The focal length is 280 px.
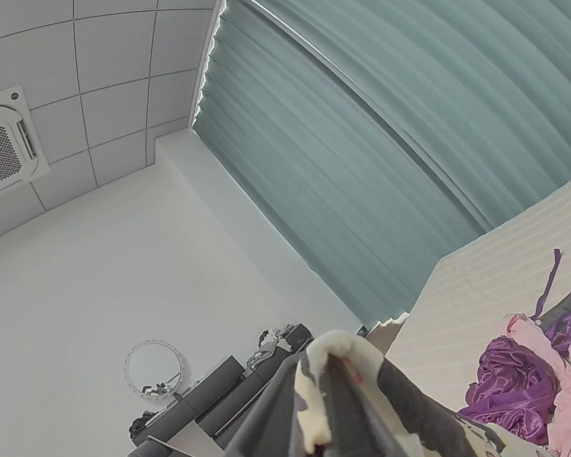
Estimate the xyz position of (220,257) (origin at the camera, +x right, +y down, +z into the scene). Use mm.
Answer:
(-657, 291, 2760)

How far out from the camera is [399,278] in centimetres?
204.7

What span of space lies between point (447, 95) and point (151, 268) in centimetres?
269.3

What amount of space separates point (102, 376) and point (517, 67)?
3391mm

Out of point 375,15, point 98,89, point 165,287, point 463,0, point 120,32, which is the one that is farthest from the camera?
point 165,287

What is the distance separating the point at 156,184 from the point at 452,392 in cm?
311.3

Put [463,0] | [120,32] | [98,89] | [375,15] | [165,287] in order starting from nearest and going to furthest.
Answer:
1. [463,0]
2. [375,15]
3. [120,32]
4. [98,89]
5. [165,287]

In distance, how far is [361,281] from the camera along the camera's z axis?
235.0 cm

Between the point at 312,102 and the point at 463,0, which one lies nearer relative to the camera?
the point at 463,0

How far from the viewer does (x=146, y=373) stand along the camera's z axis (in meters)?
2.025

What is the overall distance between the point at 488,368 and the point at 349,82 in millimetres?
1611

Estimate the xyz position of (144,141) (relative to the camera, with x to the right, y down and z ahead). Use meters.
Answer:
(-1.498, -0.900, 2.659)

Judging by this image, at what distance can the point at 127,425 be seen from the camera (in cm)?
177.3

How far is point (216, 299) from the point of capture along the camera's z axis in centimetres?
255.6

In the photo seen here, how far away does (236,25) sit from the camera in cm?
189.2

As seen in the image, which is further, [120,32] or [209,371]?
[209,371]

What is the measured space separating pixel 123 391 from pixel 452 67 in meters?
3.141

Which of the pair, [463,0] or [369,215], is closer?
[463,0]

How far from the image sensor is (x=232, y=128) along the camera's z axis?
8.324 ft

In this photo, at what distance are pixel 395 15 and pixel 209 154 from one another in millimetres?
2290

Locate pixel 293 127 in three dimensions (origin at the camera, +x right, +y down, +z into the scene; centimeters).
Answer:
(5.6, -77.0, 203.3)

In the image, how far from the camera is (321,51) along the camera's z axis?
154.7 cm

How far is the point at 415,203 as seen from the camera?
5.394ft
